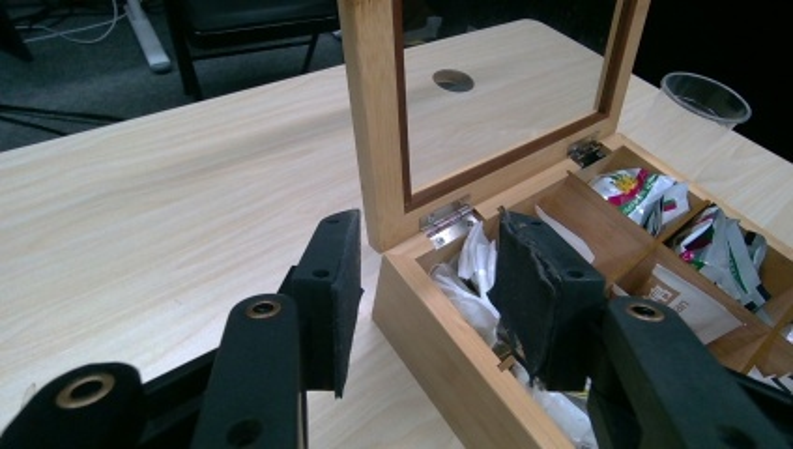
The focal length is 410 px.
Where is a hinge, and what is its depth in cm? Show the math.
Position in the image: (447, 223)
Edge pixels: (441, 208), (456, 238)
Span in the image = √((456 - 441)² + (238 - 208)²) = 34 px
True span ≈ 1.9 cm
Distance = focal length · true span / span in the image = 410 · 1.9 / 34 = 22.9 cm
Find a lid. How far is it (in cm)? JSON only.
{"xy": [474, 101], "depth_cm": 22.2}
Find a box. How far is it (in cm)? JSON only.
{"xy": [425, 189], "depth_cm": 22.3}
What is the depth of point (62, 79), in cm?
136.3
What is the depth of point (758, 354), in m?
0.205
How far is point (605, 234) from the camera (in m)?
0.264
